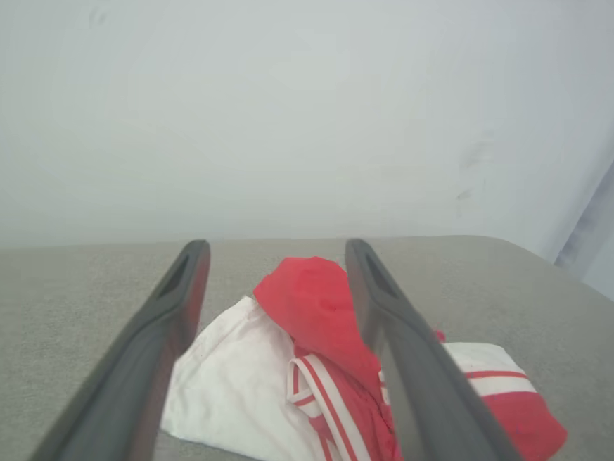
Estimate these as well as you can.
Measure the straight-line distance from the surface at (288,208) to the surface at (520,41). 0.572 m
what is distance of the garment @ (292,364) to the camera 0.262 m
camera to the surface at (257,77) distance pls 0.531 m
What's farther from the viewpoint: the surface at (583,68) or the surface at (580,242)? the surface at (580,242)
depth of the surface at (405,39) 0.596 m
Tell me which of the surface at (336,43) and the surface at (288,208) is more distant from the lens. the surface at (288,208)
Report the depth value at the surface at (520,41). 0.684 m
